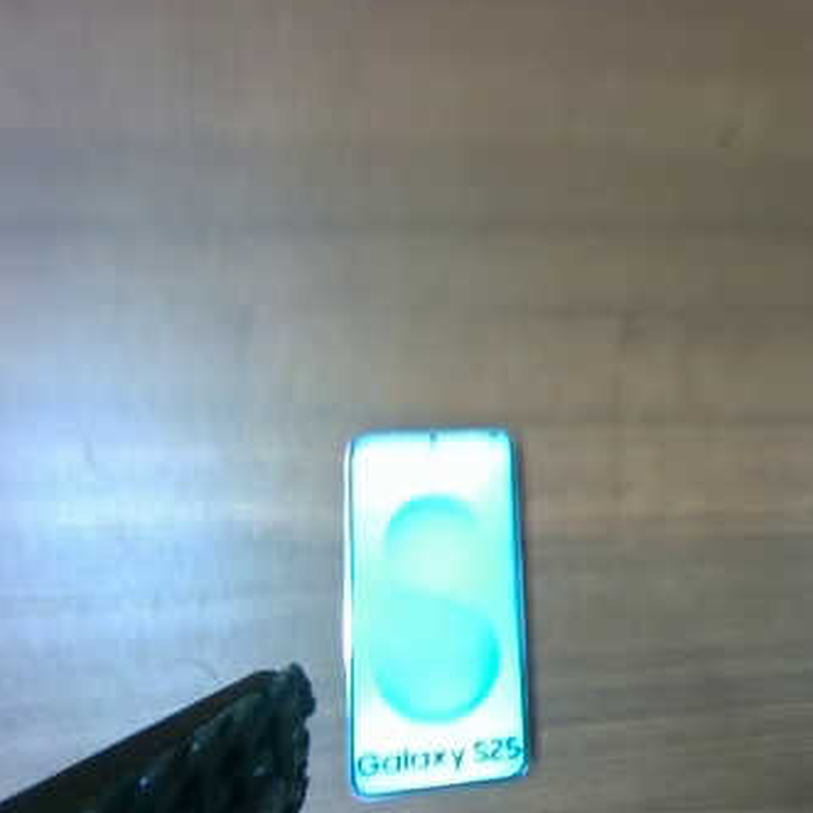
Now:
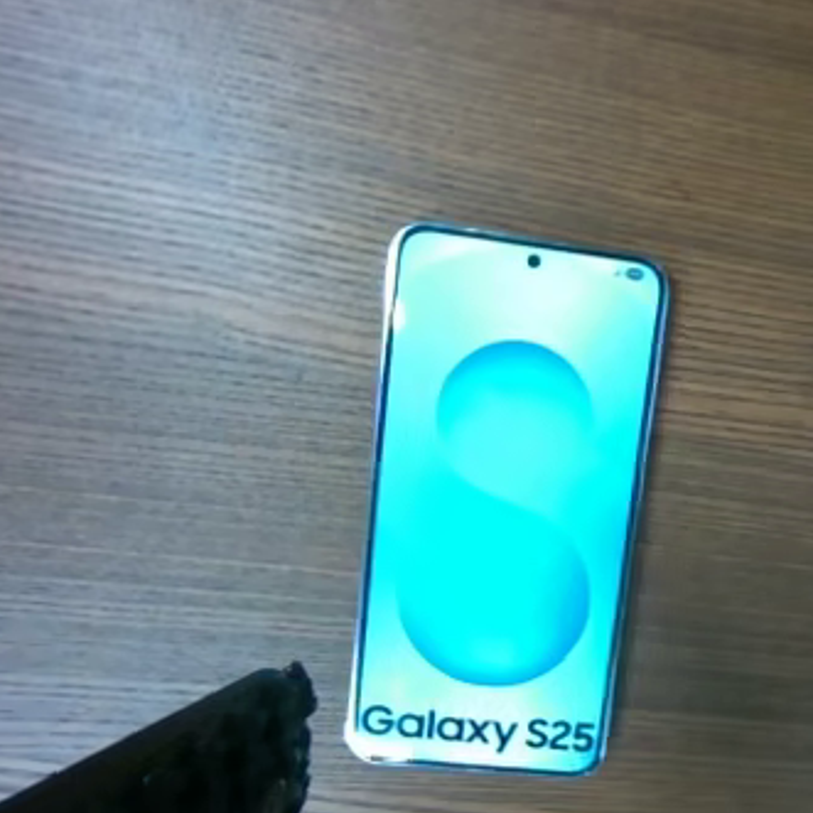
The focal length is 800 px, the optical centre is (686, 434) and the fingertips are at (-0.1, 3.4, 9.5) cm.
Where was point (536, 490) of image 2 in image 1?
[453, 584]
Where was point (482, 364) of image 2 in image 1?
[408, 512]
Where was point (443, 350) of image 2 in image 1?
[383, 508]
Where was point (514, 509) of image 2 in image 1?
[440, 599]
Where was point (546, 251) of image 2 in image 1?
[439, 436]
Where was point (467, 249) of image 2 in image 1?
[390, 445]
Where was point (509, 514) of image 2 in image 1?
[438, 603]
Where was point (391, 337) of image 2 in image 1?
[351, 507]
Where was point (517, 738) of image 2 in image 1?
[466, 758]
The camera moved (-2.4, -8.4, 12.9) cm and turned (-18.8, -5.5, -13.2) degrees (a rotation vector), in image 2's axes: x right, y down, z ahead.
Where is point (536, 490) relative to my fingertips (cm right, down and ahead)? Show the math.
Same point in image 1: (453, 584)
Lens distortion: small
Corrected for the turn = (453, 584) rotated by (18.8, 5.5, 13.2) degrees = (536, 273)
Parallax in y = 273 - 490 = -217 px
Pixels from centre = 273 - 434 = -161 px
Depth = (focal length × move down - pixels from centre × move ahead) / parallax = (800 × (-8.4) - (-161) × 12.9) / (-217) = (-6720 - (-2076.9)) / (-217) = -4643.1 / (-217) = 21.4 cm
Right of the camera = (x - centre x) × depth / focal length = (536 - 686) × 21.4 / 800 = -4.0 cm
Down from the camera = (y - centre y) × depth / focal length = (490 - 434) × 21.4 / 800 = 1.5 cm
From the fingertips = (right, down, depth) - fingertips = (-4.0, 1.5, 21.4) - (-0.1, 3.4, 9.5) = (-3.9, -1.9, 11.9) cm
Would closing now pinch that exact spot? no
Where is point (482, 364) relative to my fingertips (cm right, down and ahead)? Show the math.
Same point in image 1: (408, 512)
Lens distortion: small
Corrected for the turn = (408, 512) rotated by (18.8, 5.5, 13.2) degrees = (504, 191)
Parallax in y = 191 - 364 = -173 px
Pixels from centre = 191 - 434 = -243 px
Depth = (focal length × move down - pixels from centre × move ahead) / parallax = (800 × (-8.4) - (-243) × 12.9) / (-173) = (-6720 - (-3134.7)) / (-173) = -3585.3 / (-173) = 20.7 cm
Right of the camera = (x - centre x) × depth / focal length = (482 - 686) × 20.7 / 800 = -5.3 cm
Down from the camera = (y - centre y) × depth / focal length = (364 - 434) × 20.7 / 800 = -1.8 cm
From the fingertips = (right, down, depth) - fingertips = (-5.3, -1.8, 20.7) - (-0.1, 3.4, 9.5) = (-5.2, -5.2, 11.2) cm
Would closing now pinch that exact spot? no
